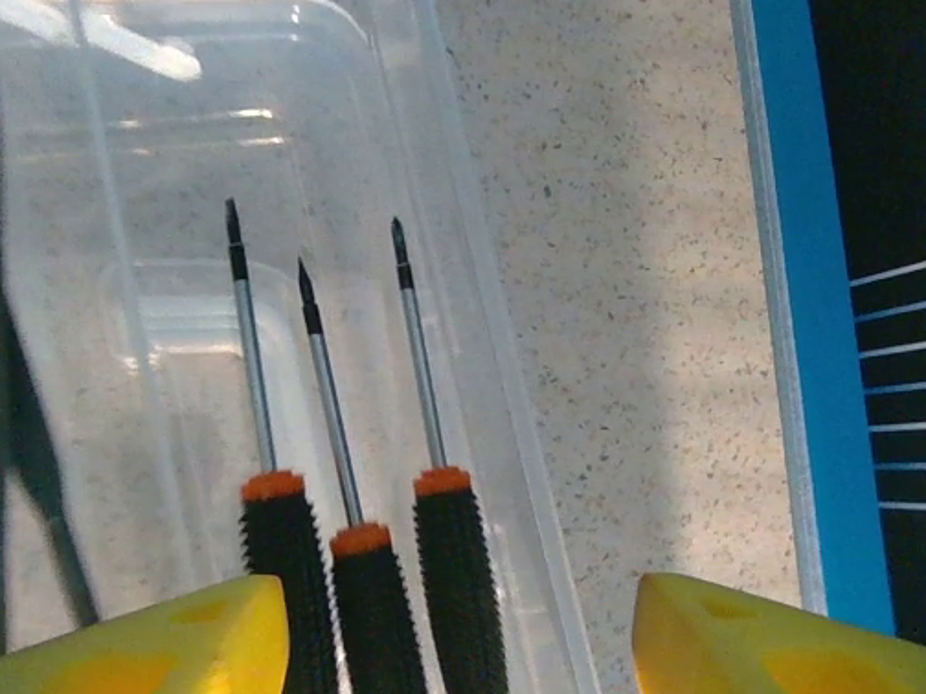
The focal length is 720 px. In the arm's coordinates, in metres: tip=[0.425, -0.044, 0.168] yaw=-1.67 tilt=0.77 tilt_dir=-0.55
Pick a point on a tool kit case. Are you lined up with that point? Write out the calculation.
Tool kit case: at (203, 52)
Where the gripper would land if lowered straight down: (376, 582)
Gap right in the image ~ -0.033 m
Gap up in the image ~ 0.169 m
Image right, in the arm's axes = (cos(yaw), sin(yaw)) = (cos(-1.67), sin(-1.67)) = (-0.099, -0.995)
Image up, in the arm's axes = (-sin(yaw), cos(yaw)) = (0.995, -0.099)
Move = gap right * image right + gap up * image up = -0.033 * (-0.099, -0.995) + 0.169 * (0.995, -0.099) = (0.171, 0.016) m
New position = tip + move = (0.425, -0.044) + (0.171, 0.016) = (0.596, -0.028) m
Length of the move = sqrt(0.171**2 + 0.016**2) = 0.172 m
Lined up (within 0.02 m)? 0.172 >= 0.02, so no
